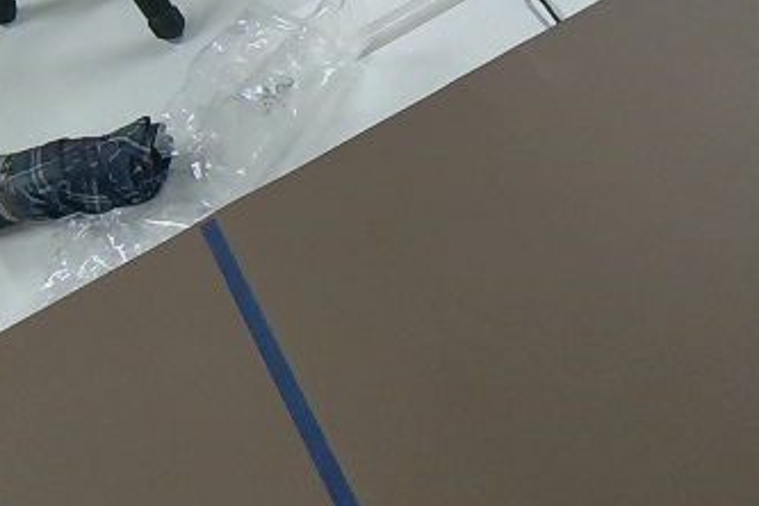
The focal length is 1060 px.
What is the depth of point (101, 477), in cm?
50.0
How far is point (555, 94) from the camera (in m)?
0.61
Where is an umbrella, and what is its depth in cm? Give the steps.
Pixel: (62, 176)
Edges: (2, 155), (17, 222)
Size in pixels = sqrt((17 - 2)^2 + (222 - 155)^2) = 69 px
Physical size: about 4.7 cm
Depth = focal length * physical size / size in pixels = 1060 * 4.7 / 69 = 72.2 cm
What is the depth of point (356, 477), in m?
0.48
